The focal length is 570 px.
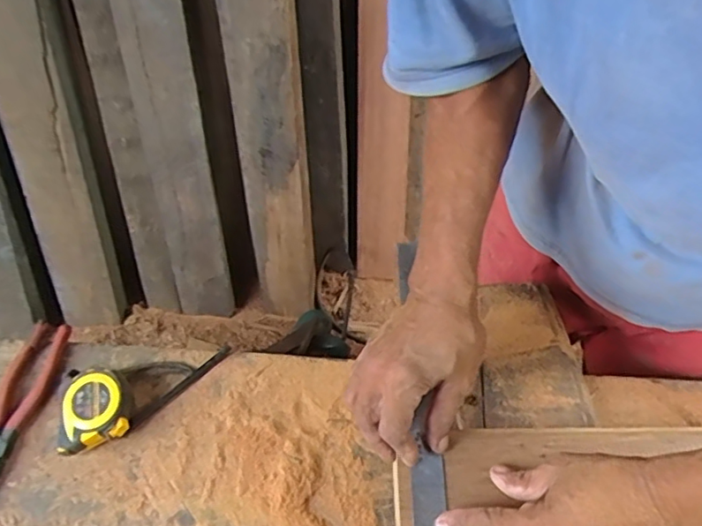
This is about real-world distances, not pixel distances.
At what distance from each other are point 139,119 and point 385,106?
462 millimetres

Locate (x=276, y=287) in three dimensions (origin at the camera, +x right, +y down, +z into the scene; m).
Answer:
(-0.150, 0.049, 1.149)

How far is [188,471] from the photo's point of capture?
526 mm

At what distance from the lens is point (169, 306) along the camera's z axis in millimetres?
1204

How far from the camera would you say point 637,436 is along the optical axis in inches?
18.63

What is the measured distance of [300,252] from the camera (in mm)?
1122

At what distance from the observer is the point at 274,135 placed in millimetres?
951

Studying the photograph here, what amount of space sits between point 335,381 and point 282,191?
0.520 metres

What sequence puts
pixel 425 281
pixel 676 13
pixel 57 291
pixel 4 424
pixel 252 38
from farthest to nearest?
pixel 57 291, pixel 252 38, pixel 4 424, pixel 425 281, pixel 676 13

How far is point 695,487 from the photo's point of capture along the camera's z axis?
1.128 feet

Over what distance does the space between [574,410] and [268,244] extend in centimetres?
69.4

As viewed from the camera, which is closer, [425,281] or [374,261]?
[425,281]

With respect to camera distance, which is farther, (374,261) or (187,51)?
(374,261)

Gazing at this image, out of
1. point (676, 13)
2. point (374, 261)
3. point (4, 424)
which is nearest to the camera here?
point (676, 13)

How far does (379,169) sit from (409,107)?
13.8 centimetres

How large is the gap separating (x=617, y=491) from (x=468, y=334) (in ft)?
0.459

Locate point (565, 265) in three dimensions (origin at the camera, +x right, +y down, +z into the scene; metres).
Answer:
(0.221, 0.002, 0.586)

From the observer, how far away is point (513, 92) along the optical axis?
1.443ft

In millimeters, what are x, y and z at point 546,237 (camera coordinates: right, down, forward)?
(201, -26, 585)

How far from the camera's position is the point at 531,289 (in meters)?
0.596

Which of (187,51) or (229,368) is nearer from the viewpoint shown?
(229,368)

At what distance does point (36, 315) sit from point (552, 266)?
37.57 inches

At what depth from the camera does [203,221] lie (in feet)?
3.472
